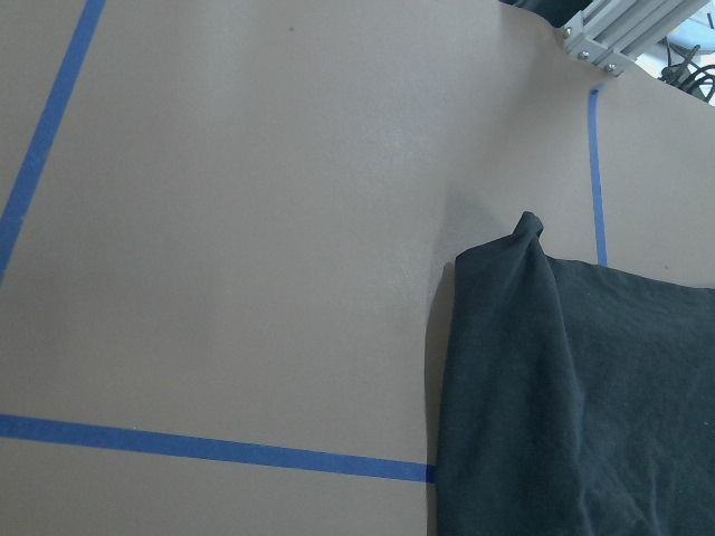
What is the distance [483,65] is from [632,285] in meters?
0.22

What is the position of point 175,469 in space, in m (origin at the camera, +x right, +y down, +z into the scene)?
(-0.091, 0.099, 0.258)

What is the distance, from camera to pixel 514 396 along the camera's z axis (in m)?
0.33

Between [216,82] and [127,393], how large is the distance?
0.20 metres

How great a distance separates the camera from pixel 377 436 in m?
0.30

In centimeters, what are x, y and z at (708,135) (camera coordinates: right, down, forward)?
(36.4, -14.1, 53.7)

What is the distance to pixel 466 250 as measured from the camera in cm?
35.7

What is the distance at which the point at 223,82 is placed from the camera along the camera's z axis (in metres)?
0.34

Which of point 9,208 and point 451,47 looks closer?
point 9,208

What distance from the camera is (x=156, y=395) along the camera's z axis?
0.27m

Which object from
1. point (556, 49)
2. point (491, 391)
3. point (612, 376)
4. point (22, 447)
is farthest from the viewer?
point (556, 49)

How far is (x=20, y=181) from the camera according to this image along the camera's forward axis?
0.27 metres

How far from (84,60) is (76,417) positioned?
0.668ft

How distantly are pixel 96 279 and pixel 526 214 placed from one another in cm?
26.3

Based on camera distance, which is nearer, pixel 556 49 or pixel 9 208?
pixel 9 208

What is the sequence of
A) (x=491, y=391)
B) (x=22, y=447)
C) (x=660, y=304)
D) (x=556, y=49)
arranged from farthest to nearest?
(x=556, y=49), (x=660, y=304), (x=491, y=391), (x=22, y=447)

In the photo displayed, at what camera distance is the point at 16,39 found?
294mm

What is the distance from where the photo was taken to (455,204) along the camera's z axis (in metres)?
0.38

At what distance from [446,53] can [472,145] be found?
8.5 centimetres

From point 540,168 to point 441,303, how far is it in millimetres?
160

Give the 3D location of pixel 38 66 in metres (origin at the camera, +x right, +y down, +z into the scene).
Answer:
(-0.182, -0.116, 0.294)

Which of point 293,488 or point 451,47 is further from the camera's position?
point 451,47

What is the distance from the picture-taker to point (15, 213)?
266mm
